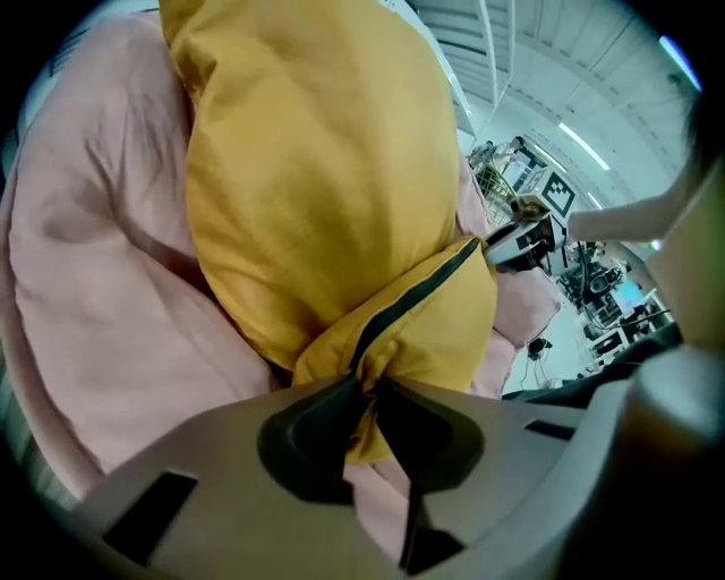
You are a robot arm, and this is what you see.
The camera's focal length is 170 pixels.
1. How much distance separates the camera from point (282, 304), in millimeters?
about 122 mm
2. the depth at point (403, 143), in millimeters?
about 106 mm
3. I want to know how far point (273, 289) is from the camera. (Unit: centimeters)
about 12 cm
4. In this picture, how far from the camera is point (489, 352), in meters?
about 0.29 m
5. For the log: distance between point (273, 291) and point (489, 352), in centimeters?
about 39 cm
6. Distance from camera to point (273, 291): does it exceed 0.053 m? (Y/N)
Y
